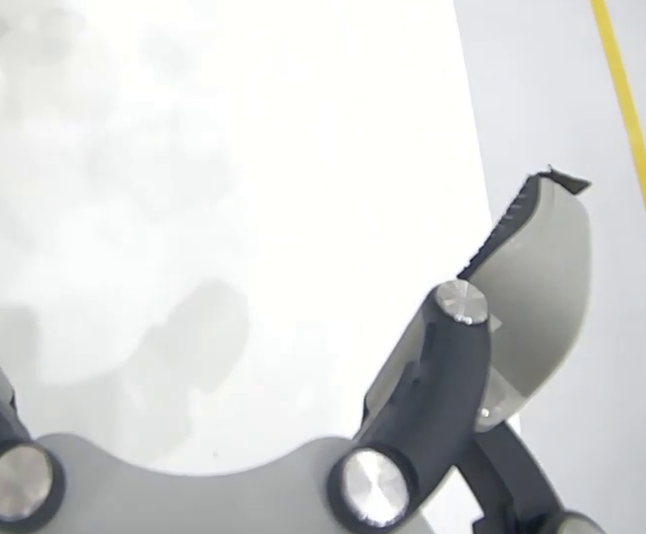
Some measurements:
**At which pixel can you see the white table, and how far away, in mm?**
<214, 72>, 256 mm

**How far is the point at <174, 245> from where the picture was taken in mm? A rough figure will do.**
240 mm

